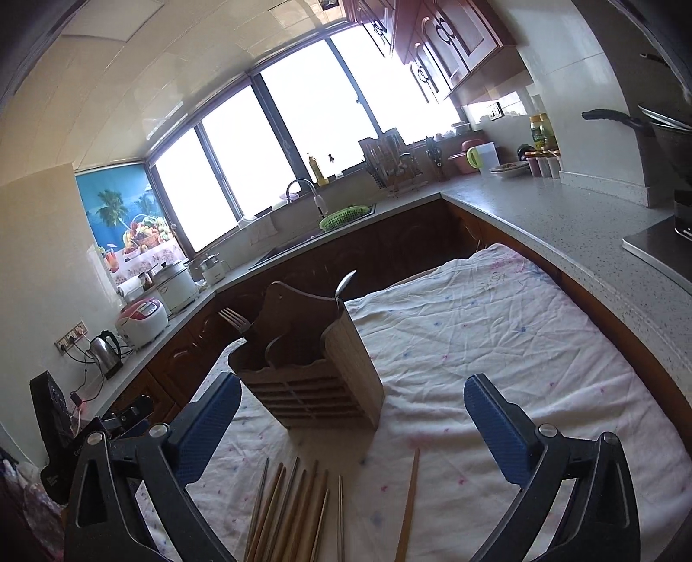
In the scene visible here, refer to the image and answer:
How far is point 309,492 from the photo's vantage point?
0.757 feet

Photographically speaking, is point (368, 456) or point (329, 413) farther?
point (329, 413)

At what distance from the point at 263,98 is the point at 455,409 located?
2.305 m

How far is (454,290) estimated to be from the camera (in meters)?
0.466

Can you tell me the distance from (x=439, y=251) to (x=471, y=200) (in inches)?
20.42

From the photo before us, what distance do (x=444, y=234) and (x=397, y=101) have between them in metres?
1.168

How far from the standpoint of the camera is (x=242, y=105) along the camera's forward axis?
1.637m

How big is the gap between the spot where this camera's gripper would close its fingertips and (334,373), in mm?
126

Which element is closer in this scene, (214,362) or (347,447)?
(347,447)

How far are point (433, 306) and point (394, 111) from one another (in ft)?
5.842

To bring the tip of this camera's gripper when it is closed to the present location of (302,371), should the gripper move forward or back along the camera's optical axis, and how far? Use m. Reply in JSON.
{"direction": "forward", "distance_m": 0.130}

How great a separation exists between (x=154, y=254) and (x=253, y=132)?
4.312 ft

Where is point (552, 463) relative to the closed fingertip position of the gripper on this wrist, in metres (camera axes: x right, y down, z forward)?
(0.052, 0.008, -0.084)

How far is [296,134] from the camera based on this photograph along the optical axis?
1.732 meters

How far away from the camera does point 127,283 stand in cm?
137.5

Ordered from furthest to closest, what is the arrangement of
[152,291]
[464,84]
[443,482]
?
[152,291], [464,84], [443,482]

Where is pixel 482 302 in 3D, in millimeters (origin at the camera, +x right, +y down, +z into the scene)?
(213, 10, 398)

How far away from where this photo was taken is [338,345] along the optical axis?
25.3 centimetres

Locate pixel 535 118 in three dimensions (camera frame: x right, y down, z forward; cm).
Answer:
(75.6, -73.4, 71.0)

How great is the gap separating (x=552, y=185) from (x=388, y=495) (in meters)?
0.876

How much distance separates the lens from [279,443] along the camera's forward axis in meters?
0.317

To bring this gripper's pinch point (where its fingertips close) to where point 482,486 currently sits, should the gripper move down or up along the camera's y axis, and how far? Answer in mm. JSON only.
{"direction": "down", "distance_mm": 129}

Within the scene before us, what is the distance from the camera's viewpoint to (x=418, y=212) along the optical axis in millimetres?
1207

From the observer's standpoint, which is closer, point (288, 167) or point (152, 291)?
point (152, 291)

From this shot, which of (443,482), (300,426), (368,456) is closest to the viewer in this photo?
(443,482)

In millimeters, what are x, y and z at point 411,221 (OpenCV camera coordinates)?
(292, -364, 1231)

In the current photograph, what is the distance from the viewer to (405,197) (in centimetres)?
135.2
